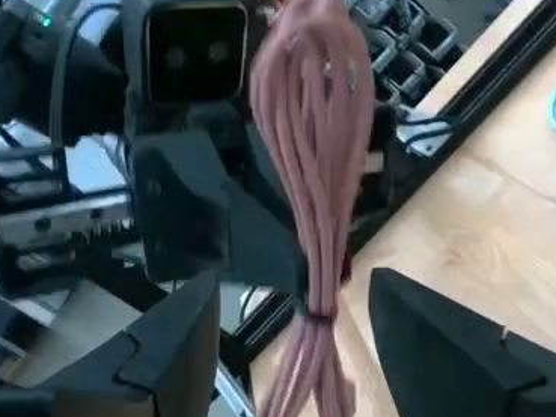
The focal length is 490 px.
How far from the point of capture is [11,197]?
0.569ft

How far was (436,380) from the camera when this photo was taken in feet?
0.253

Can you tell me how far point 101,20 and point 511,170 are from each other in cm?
46.5

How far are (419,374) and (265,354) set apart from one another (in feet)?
2.173

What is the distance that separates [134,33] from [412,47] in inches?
89.21

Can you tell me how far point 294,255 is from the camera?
0.137m

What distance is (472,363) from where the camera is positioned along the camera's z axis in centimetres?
6.7

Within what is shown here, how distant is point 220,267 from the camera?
6.68 inches

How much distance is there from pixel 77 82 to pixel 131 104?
46 mm

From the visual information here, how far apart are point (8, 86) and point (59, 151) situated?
7.7 centimetres

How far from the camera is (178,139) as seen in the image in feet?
0.583

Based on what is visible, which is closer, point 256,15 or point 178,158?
point 178,158

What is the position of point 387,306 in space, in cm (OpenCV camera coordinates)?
(2.1, 1.9, 9.5)

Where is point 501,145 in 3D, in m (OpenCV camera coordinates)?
(0.264, -0.075, 0.593)

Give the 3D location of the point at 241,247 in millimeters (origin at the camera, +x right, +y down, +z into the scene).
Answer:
(-12, 13, 155)

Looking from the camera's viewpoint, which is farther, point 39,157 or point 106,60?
point 106,60

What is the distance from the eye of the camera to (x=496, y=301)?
45.4cm

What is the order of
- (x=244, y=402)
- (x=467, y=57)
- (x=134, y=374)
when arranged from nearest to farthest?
(x=134, y=374)
(x=244, y=402)
(x=467, y=57)

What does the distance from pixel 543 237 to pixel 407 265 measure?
163 millimetres

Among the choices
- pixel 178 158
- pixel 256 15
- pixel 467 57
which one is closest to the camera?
pixel 178 158

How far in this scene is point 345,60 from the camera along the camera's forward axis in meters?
0.113

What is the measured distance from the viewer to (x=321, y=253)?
0.124m

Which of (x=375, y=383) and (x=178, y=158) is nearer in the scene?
(x=178, y=158)
